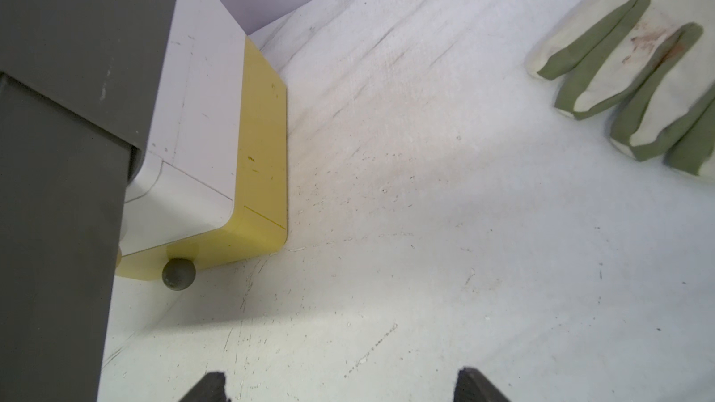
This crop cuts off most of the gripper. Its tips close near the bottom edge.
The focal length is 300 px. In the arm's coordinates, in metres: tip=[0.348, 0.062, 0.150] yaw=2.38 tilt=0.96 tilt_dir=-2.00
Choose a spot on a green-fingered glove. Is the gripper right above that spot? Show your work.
Green-fingered glove: pixel (660, 45)
Going straight down, the gripper lands at: (423, 372)
Gap right in the picture ≈ 0.180 m
Gap up in the picture ≈ 0.188 m
Picture right, in the arm's axes = (cos(yaw), sin(yaw)) = (cos(2.38), sin(2.38)) = (-0.724, 0.690)
Picture up, in the arm's axes = (-sin(yaw), cos(yaw)) = (-0.690, -0.724)
Move = gap right × picture right + gap up × picture up = 0.180 × (-0.724, 0.690) + 0.188 × (-0.690, -0.724) = (-0.260, -0.012) m
New position = tip + move = (0.348, 0.062) + (-0.260, -0.012) = (0.088, 0.050) m
Distance to move = √((-0.260)² + (-0.012)²) = 0.260 m
Lined up (within 0.02 m)? 0.260 ≥ 0.02, so no
